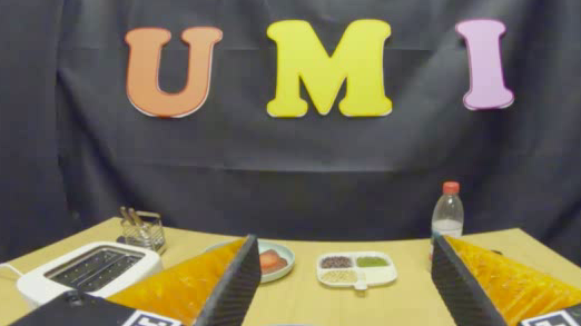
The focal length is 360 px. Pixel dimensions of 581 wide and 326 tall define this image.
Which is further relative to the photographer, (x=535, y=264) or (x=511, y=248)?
(x=511, y=248)

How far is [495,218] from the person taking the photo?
0.99 meters

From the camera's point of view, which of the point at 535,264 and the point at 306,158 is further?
the point at 306,158

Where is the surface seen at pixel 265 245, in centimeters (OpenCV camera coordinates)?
(-6.5, 22.8, 84.0)

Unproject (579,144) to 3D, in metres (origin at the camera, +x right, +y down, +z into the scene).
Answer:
(0.877, -0.012, 0.848)

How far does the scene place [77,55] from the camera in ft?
3.16

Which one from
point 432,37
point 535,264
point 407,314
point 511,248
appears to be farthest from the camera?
point 432,37

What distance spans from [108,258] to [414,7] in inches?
40.78

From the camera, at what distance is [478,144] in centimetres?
95.4

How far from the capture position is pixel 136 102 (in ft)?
3.31

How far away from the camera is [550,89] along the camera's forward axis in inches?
33.84

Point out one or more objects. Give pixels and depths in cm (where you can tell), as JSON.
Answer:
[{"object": "clear bottle", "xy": [447, 213]}, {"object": "white toaster", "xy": [87, 269]}, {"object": "white divided dish", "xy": [357, 268], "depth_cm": 72.2}, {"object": "small rack", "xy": [141, 227], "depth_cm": 73.3}]

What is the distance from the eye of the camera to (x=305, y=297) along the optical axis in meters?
0.64

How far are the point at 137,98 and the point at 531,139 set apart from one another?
47.61 inches

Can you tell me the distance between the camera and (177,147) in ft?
3.35

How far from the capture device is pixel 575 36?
789 millimetres

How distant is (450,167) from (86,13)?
4.205 ft

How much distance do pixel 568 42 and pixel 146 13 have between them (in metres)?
1.36
